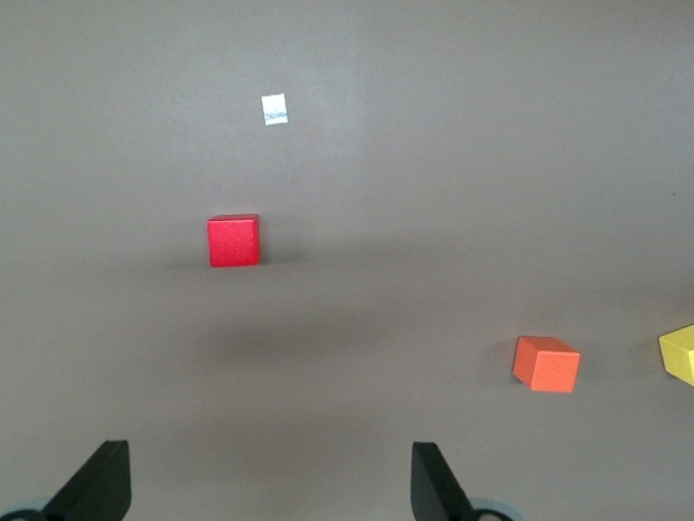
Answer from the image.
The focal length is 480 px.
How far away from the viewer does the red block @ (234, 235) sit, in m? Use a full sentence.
The distance between the camera and the red block @ (234, 235) comes out to 0.490 meters.
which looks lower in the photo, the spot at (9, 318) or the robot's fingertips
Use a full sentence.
In the photo, the robot's fingertips appear lower than the spot at (9, 318).
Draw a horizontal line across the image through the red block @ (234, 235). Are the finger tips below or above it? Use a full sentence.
In the image, the finger tips are below the red block @ (234, 235).
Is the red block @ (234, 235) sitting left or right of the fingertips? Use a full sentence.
The lateral correction needed for the red block @ (234, 235) is to the left.
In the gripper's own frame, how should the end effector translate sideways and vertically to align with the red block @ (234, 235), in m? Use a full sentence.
The sideways and vertical offset from the gripper's axis to the red block @ (234, 235) is 0.060 meters to the left and 0.071 meters up.
